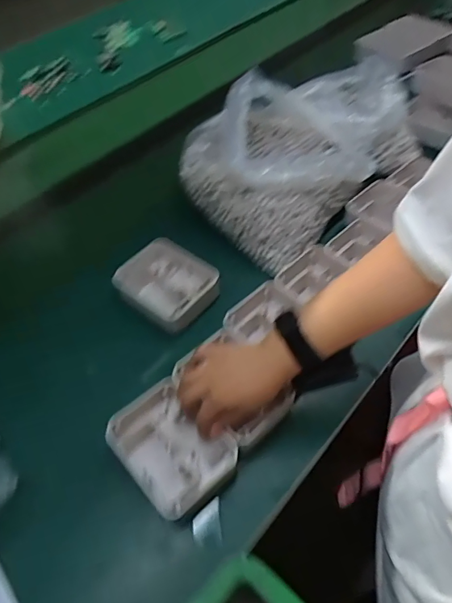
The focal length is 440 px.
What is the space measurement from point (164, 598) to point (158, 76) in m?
1.085

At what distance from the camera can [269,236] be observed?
25.59 inches

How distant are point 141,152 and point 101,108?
208mm

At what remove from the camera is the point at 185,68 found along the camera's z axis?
3.770 ft

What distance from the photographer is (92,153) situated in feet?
3.374

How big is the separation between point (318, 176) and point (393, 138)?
0.223 m

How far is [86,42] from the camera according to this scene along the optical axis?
117.3cm

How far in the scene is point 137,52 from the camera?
1.109 m

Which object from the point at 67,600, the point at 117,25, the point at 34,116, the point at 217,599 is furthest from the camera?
the point at 117,25

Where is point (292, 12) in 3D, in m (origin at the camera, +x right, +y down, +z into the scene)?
(0.205, -0.889, 1.351)

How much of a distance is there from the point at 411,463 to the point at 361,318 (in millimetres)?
135

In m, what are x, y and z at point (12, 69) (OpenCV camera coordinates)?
(-0.504, -0.547, 1.036)

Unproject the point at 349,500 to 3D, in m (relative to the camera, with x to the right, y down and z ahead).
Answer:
(0.170, 0.274, 0.605)

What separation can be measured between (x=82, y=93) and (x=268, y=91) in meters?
0.529

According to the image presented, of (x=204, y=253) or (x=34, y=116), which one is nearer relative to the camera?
(x=204, y=253)

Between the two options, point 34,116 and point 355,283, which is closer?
point 355,283

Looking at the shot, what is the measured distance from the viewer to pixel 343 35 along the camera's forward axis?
1.144 meters

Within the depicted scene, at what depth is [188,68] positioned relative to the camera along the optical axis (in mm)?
1162

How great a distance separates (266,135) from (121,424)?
537 millimetres

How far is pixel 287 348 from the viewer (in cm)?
44.4

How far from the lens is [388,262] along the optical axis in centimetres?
41.2

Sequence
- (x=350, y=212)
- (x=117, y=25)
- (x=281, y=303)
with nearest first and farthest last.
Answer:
(x=281, y=303), (x=350, y=212), (x=117, y=25)

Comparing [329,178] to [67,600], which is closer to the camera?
[67,600]
